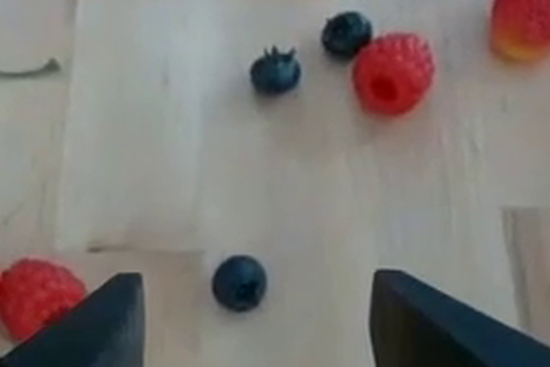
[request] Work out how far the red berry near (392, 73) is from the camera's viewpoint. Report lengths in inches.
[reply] Close to 8.1 in.
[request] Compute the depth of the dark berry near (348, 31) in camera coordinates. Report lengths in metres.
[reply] The dark berry near (348, 31) sits about 0.223 m away.
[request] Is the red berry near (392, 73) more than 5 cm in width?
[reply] No.
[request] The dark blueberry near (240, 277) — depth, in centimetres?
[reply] Maybe 19.3 cm.
